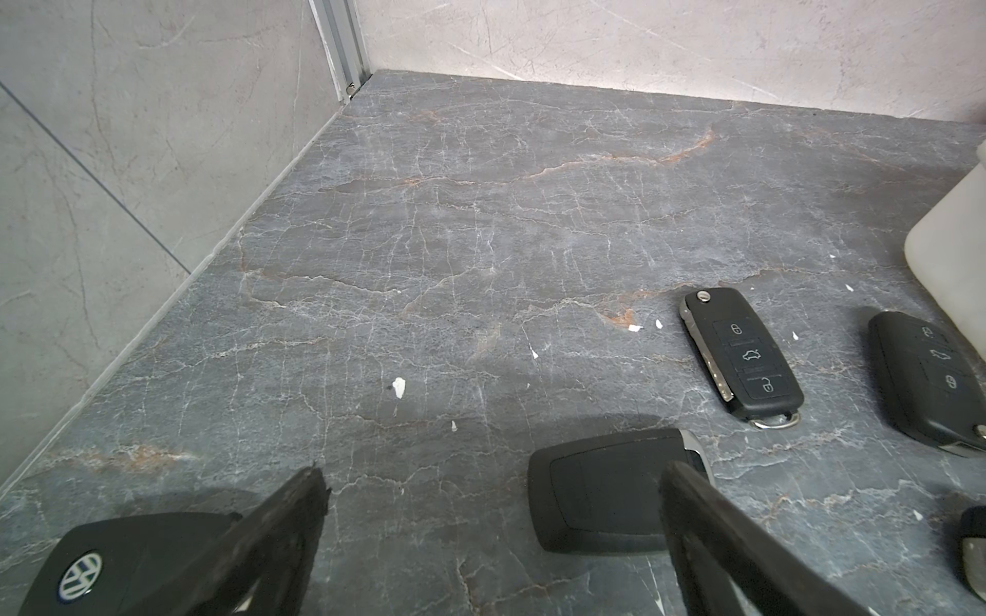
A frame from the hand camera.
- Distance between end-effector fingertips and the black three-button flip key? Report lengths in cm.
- 14.1 centimeters
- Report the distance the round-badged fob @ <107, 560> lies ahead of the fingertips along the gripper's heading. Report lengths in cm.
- 0.7 centimeters
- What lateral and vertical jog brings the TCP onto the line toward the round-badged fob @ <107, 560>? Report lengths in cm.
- left by 13.7 centimeters, down by 4.6 centimeters
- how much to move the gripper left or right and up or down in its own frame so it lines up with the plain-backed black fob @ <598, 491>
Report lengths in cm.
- right by 4.1 centimeters, down by 3.6 centimeters
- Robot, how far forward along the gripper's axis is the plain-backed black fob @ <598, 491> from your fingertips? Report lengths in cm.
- 2.5 centimeters
